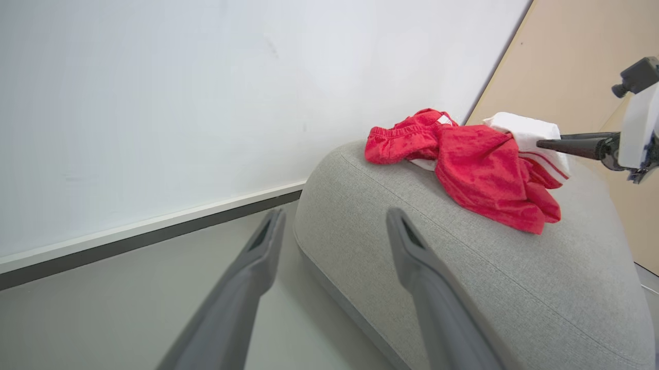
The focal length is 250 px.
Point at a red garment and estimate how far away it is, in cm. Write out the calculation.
Pixel: (497, 183)
Edge pixels: (386, 129), (553, 198)
Apparent size = sqrt((553 - 386)^2 + (198 - 129)^2) = 181 px
Actual size ≈ 25.5 cm
Depth = focal length * actual size / apparent size = 250 * 25.5 / 181 = 35.2 cm
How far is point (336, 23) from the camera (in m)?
0.561
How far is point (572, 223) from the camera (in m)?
0.373
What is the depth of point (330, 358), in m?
0.465
